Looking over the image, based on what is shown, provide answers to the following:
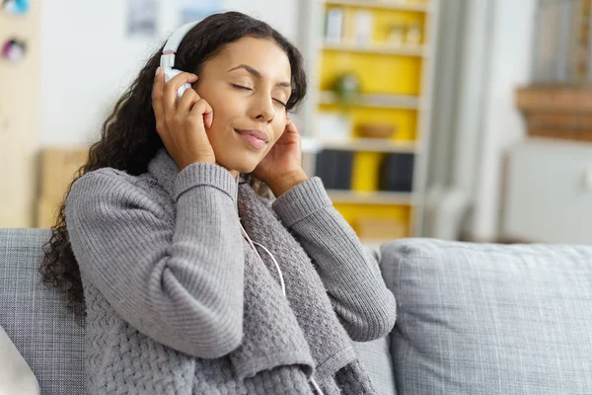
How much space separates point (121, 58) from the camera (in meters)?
5.09

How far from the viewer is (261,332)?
1.15 metres

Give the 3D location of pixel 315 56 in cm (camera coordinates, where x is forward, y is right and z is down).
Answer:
(520, 13, -94)

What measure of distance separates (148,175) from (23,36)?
11.9 feet

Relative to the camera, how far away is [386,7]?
211 inches

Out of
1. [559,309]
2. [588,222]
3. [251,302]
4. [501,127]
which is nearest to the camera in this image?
[251,302]

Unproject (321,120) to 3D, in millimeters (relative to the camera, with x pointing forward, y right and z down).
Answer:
(5336, 173, -526)

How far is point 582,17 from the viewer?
479 cm

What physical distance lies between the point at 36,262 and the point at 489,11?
457 centimetres

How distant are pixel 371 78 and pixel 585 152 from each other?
1659 mm

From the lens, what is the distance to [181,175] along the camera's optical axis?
123 centimetres

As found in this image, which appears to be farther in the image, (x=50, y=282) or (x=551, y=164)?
(x=551, y=164)

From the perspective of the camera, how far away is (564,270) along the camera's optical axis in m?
1.63

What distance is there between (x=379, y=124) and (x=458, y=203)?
78cm

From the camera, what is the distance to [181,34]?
54.1 inches

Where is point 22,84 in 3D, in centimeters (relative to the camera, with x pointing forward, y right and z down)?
(461, -163, -67)

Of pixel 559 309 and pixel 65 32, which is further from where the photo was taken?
pixel 65 32

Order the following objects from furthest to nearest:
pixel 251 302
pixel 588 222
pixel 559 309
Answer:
pixel 588 222
pixel 559 309
pixel 251 302

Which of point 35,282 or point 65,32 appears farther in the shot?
point 65,32

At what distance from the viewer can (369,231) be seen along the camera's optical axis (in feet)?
17.7

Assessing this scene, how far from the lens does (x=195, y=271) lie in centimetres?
108

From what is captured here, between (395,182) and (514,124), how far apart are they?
92 centimetres

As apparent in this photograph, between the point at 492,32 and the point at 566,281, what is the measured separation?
400 cm
